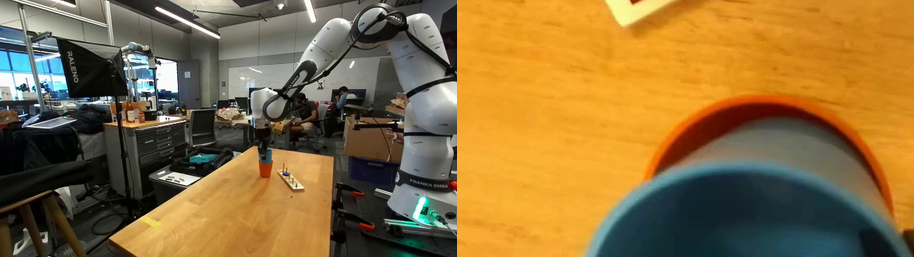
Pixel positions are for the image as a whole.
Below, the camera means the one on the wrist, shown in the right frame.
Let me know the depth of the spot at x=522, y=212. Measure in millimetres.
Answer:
320 millimetres
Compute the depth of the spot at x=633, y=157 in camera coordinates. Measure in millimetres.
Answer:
298 millimetres
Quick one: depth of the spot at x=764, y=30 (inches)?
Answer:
10.7 inches
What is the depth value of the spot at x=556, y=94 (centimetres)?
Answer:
30.4 centimetres
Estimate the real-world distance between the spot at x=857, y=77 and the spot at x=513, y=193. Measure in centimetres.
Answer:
16.8 centimetres
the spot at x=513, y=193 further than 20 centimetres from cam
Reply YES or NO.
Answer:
YES
